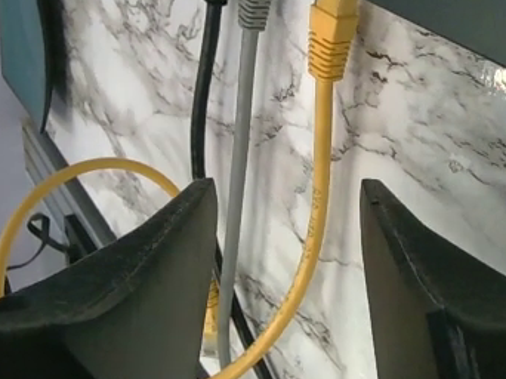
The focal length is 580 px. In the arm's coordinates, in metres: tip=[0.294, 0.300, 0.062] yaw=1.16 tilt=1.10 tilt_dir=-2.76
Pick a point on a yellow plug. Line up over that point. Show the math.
Yellow plug: at (333, 17)
Where the gripper would land: (413, 163)
Gap right in the picture ≈ -0.013 m
Gap up in the picture ≈ 0.043 m
Picture right, in the arm's axes = (cos(yaw), sin(yaw)) = (cos(1.16), sin(1.16)) = (0.399, 0.917)
Picture up, in the arm's axes = (-sin(yaw), cos(yaw)) = (-0.917, 0.399)
Move = gap right * picture right + gap up * picture up = -0.013 * (0.399, 0.917) + 0.043 * (-0.917, 0.399) = (-0.045, 0.005) m
New position = tip + move = (0.294, 0.300) + (-0.045, 0.005) = (0.249, 0.305) m
Distance to move = sqrt((-0.045)^2 + 0.005^2) = 0.045 m
Lined up before moving (within 0.02 m)? 0.045 >= 0.02, so no
